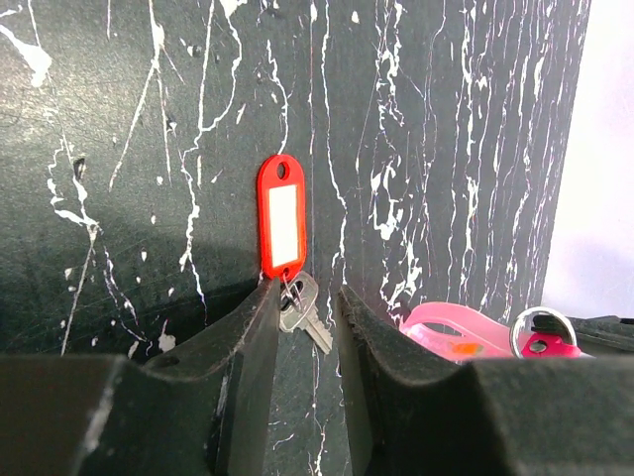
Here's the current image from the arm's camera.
| 3D dist the red tag at pixel 280,178 to the metal key at pixel 298,314 | 0.059 m. |
| est. length of the red tag at pixel 280,178 | 0.047 m. |
